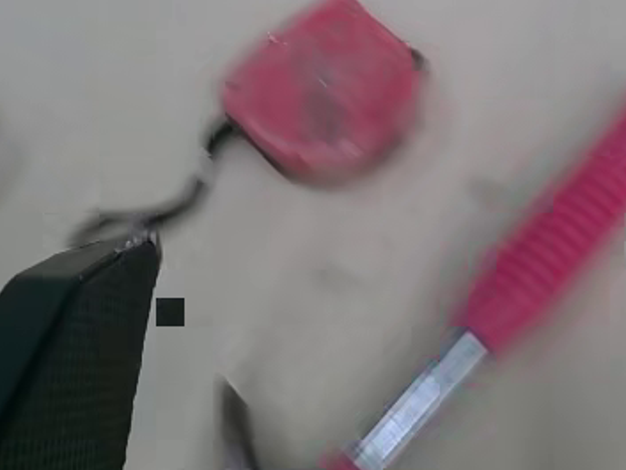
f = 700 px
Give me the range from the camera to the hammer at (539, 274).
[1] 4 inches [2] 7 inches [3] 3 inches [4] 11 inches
[2]
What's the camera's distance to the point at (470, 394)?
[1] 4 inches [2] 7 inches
[2]
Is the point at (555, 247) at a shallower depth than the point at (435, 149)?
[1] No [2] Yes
[2]
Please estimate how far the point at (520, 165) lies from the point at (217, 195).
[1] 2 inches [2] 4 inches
[2]
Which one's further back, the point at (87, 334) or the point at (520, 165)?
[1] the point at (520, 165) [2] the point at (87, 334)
[1]
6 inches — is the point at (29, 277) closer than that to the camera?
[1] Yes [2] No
[1]
